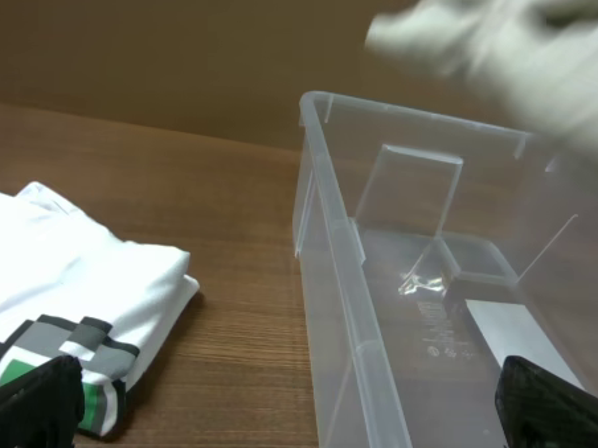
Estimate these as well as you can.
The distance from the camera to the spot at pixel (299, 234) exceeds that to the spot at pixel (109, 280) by 11 centimetres.
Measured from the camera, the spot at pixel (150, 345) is 27 centimetres away.
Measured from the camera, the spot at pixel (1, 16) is 49 centimetres away.
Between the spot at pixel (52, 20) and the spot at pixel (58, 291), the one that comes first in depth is the spot at pixel (58, 291).
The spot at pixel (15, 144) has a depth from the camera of 47 centimetres.
